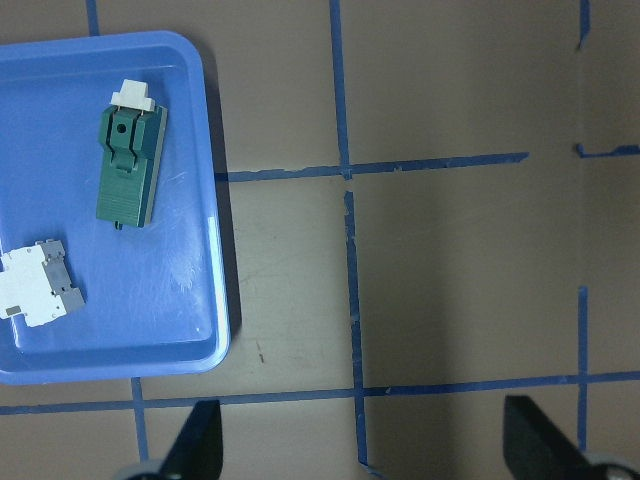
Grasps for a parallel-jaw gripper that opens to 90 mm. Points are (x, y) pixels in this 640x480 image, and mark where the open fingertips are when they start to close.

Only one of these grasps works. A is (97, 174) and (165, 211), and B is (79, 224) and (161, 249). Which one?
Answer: A

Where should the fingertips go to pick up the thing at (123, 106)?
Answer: [[98, 151], [165, 165]]

